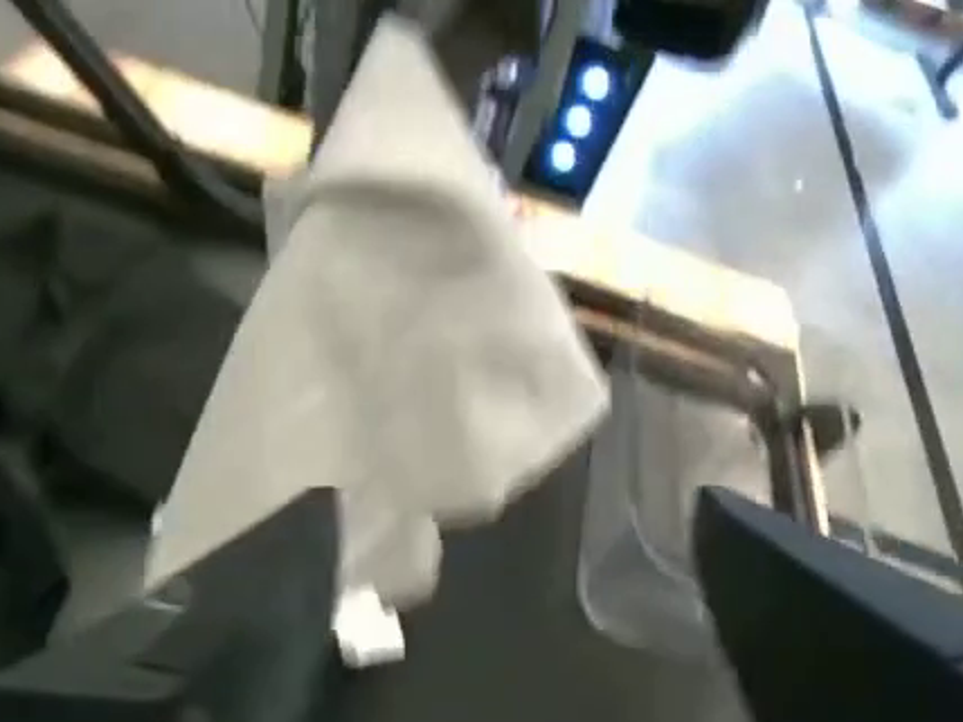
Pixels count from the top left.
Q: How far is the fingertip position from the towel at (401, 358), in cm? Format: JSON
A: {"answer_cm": 9.2}
